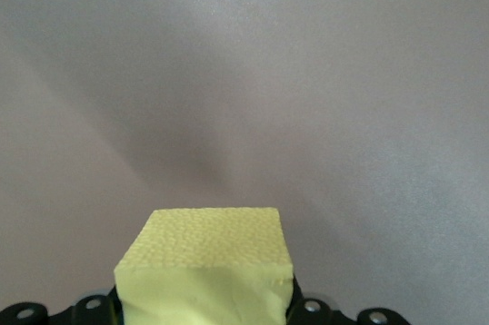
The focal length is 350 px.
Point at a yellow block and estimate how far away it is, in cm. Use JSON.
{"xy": [204, 274], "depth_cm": 11.4}
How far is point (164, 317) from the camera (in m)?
0.117
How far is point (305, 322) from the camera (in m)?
0.106
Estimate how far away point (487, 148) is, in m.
0.241
